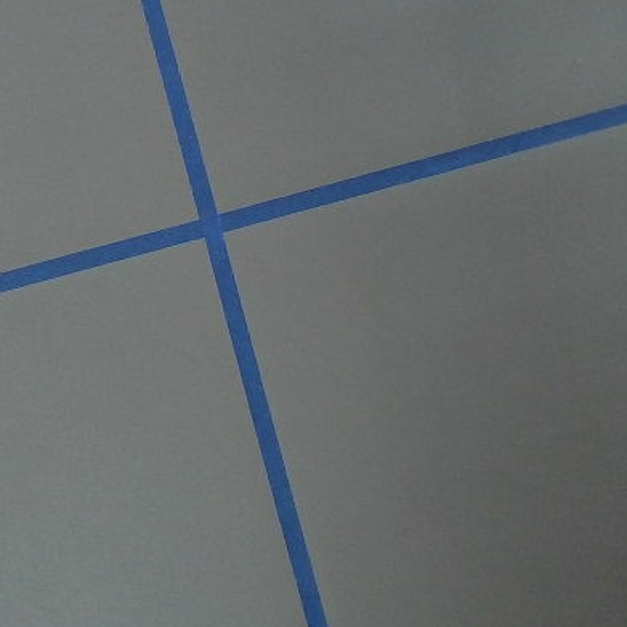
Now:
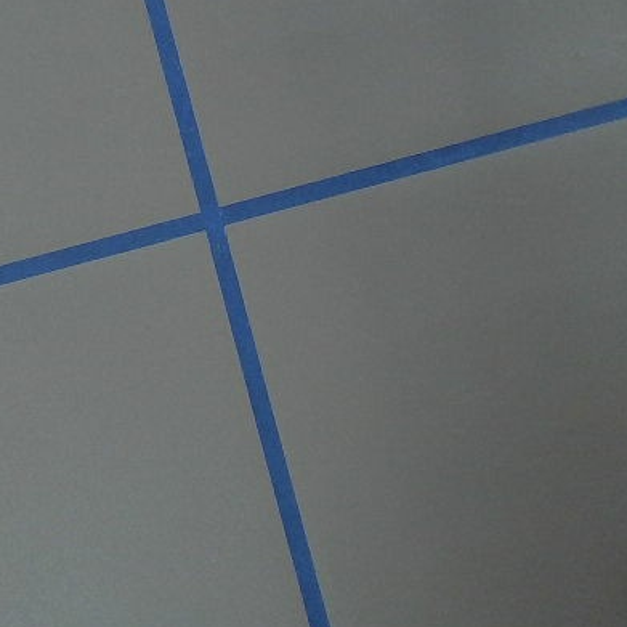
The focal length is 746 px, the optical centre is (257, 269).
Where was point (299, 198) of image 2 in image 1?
[297, 205]
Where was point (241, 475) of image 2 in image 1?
[240, 481]
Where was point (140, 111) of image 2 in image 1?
[139, 119]
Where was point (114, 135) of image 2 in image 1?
[113, 143]
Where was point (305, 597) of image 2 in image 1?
[304, 602]
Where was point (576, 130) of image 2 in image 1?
[573, 137]
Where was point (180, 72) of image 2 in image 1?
[178, 80]
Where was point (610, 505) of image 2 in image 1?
[607, 510]
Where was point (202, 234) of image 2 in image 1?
[201, 241]
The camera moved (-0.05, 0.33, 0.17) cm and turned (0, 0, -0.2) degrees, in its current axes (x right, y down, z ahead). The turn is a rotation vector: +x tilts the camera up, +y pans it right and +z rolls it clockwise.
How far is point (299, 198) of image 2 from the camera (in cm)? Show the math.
Same point in image 1: (297, 205)
Lens distortion: small
Without the rotation = (297, 205) rotated by (0, 0, 0.2) degrees = (297, 205)
Parallax in y = 205 - 198 = 7 px, too small to triangulate
Depth ≈ 39.2 cm
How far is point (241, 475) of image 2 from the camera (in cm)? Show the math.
Same point in image 1: (240, 481)
Lens distortion: small
Without the rotation = (240, 481) rotated by (0, 0, 0.2) degrees = (239, 481)
Parallax in y = 481 - 475 = 6 px, too small to triangulate
Depth ≈ 39.0 cm
